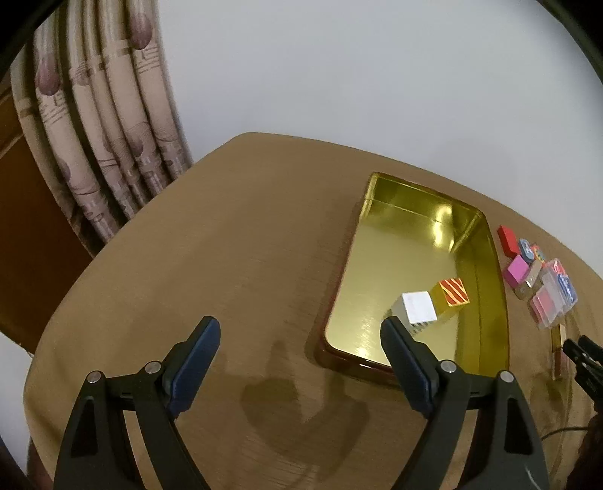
Between point (364, 232) and point (260, 129), what's closest to the camera? point (364, 232)
Are the camera and point (292, 182) separated by more than 85 centimetres? no
How much distance lies between point (326, 156) and point (260, 129), point to point in centimetres? Don't use digits. twenty-one centimetres
Along the viewing direction, how far away is point (326, 156) in centimetres? Don't use digits. forty-one centimetres
How far is point (169, 302) from me, looking through this camera in centimetres? Don't use digits. twenty-two centimetres
Distance of point (400, 278) from the lens in centimetres? Don't use digits. twenty-four centimetres
Kindly provide the distance between point (169, 302) and point (364, 232). [centimetres] Don't use digits. twenty-four centimetres
